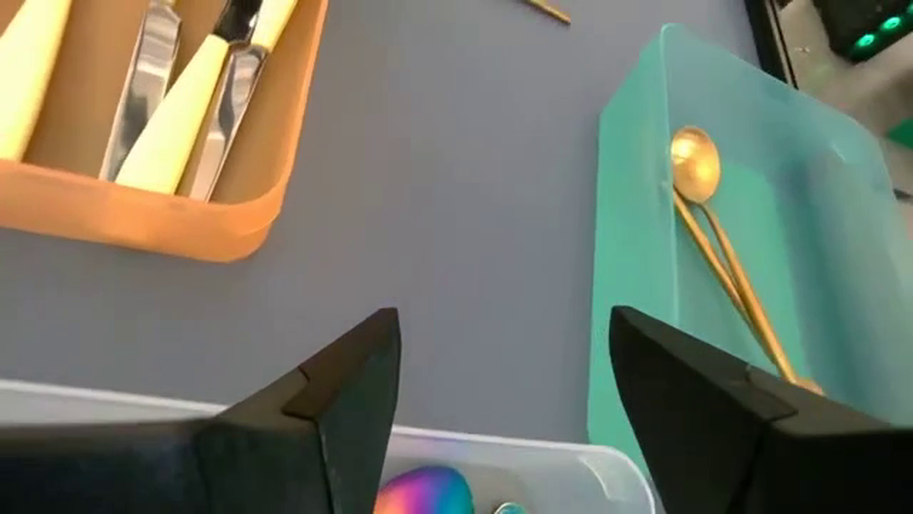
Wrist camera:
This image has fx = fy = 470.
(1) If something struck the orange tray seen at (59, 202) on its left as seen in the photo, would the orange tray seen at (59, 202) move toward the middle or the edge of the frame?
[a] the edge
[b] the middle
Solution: b
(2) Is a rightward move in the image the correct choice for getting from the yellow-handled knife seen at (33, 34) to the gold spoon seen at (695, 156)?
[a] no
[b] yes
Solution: b
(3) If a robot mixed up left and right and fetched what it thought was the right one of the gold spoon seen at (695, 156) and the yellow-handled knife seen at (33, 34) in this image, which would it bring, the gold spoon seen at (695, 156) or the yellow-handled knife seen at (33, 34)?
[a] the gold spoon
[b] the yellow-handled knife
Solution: b
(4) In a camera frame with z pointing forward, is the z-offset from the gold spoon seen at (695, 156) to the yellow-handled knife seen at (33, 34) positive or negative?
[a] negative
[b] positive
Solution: a
